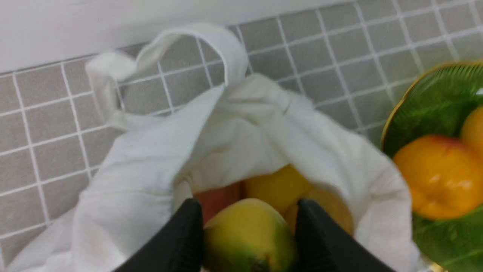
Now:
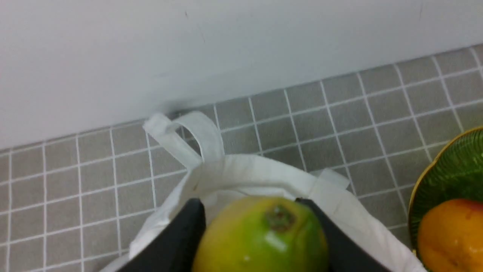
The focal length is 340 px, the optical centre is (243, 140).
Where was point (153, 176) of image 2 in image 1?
[80, 131]
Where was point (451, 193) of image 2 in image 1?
[415, 132]
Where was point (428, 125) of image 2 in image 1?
[389, 64]
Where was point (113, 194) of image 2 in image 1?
[28, 155]
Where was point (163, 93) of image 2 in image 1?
[87, 21]
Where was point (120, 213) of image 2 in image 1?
[42, 177]
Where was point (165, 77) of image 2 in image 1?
out of view
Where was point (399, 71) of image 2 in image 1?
[359, 8]
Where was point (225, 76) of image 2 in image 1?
[169, 0]
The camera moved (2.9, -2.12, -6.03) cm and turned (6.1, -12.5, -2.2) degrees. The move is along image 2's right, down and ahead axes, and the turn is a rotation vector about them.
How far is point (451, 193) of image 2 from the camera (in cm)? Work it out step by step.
Match in image 1: (415, 132)
Lens distortion: small
Without the rotation = (415, 132) rotated by (-6.1, 12.5, 2.2) degrees = (522, 179)
Disparity in x = 522 - 451 = 71 px
Pixels from centre = 522 - 243 = 279 px
Depth = (focal length * move right - pixels from centre * move ahead) / disparity = (340 * 2.9 - 279 * (-6.03)) / 71 = (986 - (-1682.37)) / 71 = 2668.37 / 71 = 37.6 cm
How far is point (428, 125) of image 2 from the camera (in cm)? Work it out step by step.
Match in image 1: (389, 64)
Lens distortion: small
Without the rotation = (389, 64) rotated by (-6.1, 12.5, 2.2) degrees = (486, 102)
Disparity in x = 486 - 428 = 58 px
Pixels from centre = 486 - 243 = 243 px
Depth = (focal length * move right - pixels from centre * move ahead) / disparity = (340 * 2.9 - 243 * (-6.03)) / 58 = (986 - (-1465.29)) / 58 = 2451.29 / 58 = 42.3 cm
